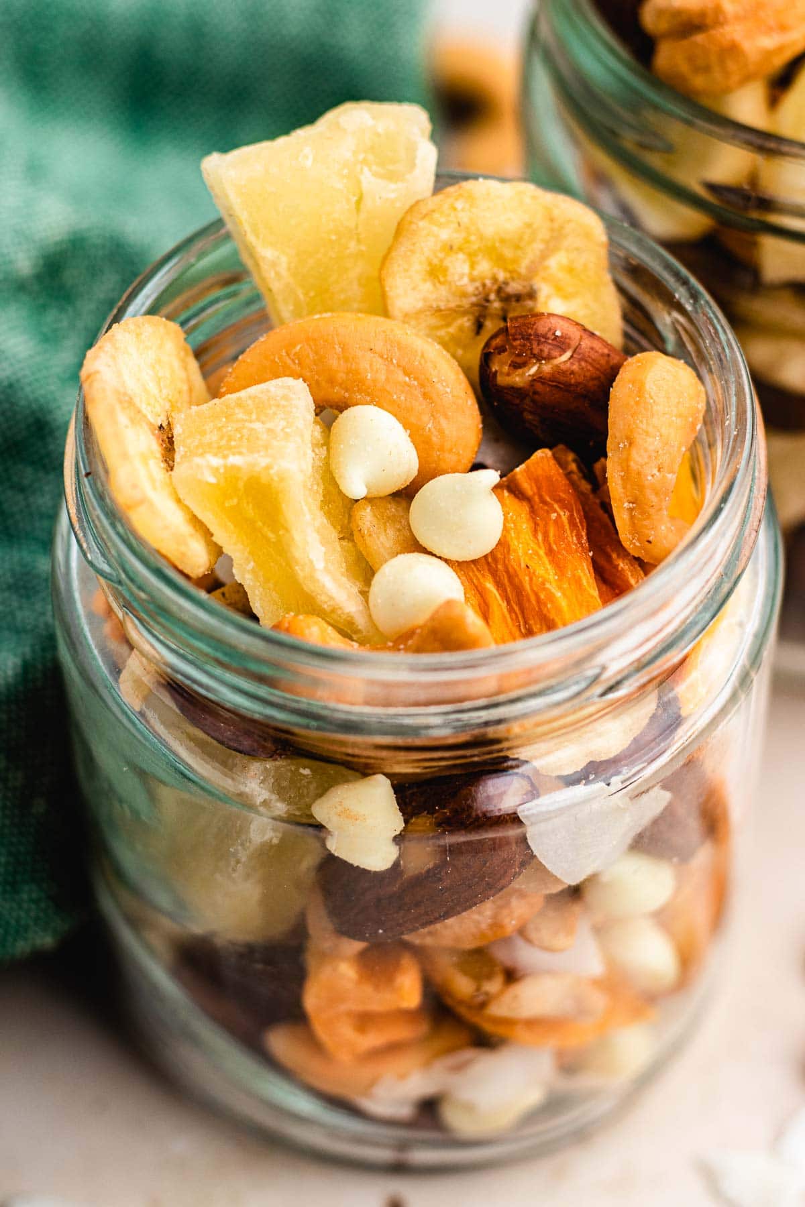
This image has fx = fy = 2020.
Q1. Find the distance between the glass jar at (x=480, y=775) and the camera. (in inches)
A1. ~7.3 in.

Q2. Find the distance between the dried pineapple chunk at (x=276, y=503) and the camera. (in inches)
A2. ~7.1 in.

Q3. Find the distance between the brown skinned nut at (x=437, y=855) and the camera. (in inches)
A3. ~7.5 in.

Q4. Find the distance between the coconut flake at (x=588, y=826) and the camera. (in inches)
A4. ~7.6 in.

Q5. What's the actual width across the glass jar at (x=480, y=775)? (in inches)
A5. ~2.9 in.

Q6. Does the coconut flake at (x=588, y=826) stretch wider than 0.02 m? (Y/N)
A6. N.

